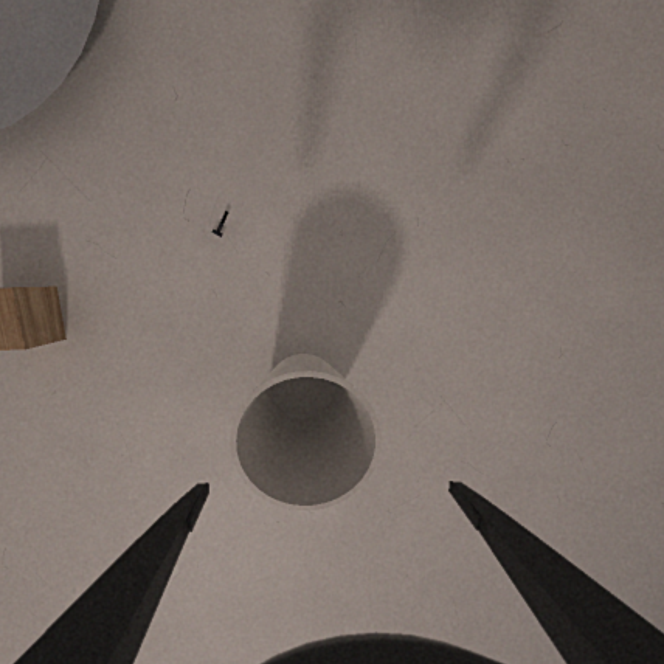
Input: Between the cube at (6,317) and the point at (325,39), which is further from where the shot was taken? Answer in a sentence.
Output: In this photo, of the point at (325,39) and the cube at (6,317), the more distant one is the point at (325,39).
Input: So how far away from us is the point at (329,335) in this picture? Answer in a sentence.
Output: The image puts the point at (329,335) at a depth of 25.1 centimetres.
Input: Quick one: depth of the point at (323,112)? Answer in a sentence.
Output: The camera sees the point at (323,112) at a depth of 22.9 centimetres.
Input: So is the point at (118,104) further from the camera than 51 centimetres, would you say?
Output: Nope
Input: Estimate the distance between the camera and the point at (151,495). Answer in a sentence.
Output: Measured from the camera, the point at (151,495) is 25.4 centimetres away.
Input: Depth reading at the point at (567,112)? Answer in a sentence.
Output: The camera's distance to the point at (567,112) comes out to 24.7 centimetres.
Input: If I'm looking through this camera, how far away is the point at (422,27)? Answer in a sentence.
Output: As far as I can tell, the point at (422,27) is 22.9 centimetres from the camera.
